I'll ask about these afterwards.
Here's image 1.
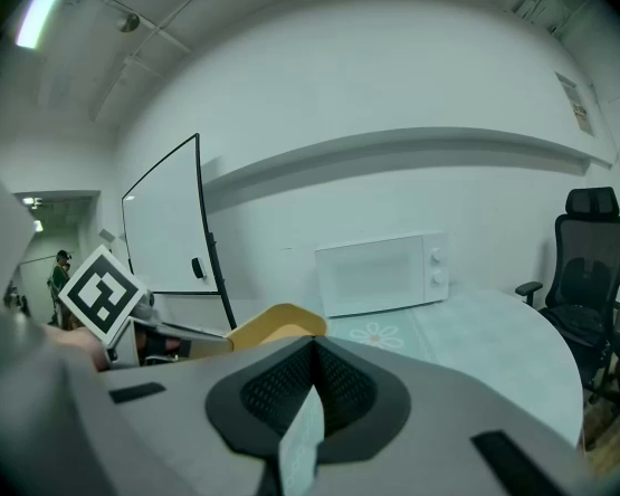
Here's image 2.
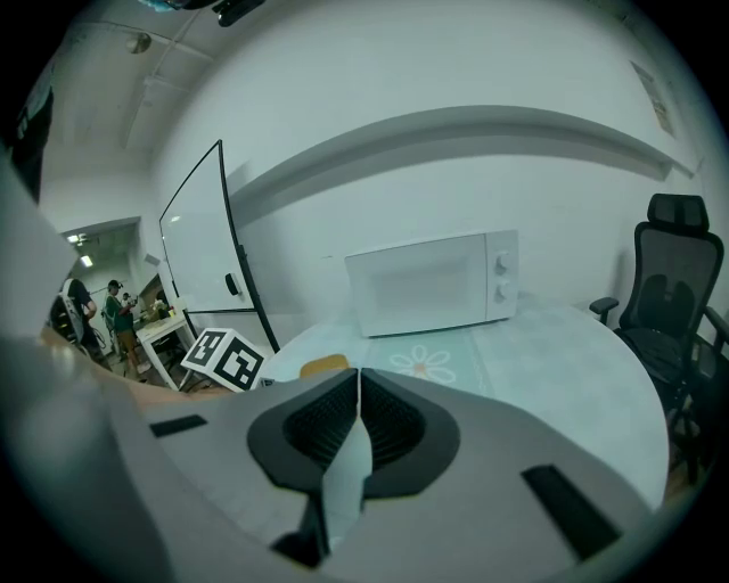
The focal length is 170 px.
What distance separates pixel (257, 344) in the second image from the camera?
1.355 meters

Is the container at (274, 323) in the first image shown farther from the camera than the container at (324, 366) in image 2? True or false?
false

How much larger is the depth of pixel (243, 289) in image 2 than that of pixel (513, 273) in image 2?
0.395 meters

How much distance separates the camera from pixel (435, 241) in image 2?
0.377 meters

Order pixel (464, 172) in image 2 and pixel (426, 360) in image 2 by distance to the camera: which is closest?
pixel (426, 360) in image 2

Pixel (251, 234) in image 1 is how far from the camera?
1.073 meters

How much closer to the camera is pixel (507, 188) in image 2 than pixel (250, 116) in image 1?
0.252 meters

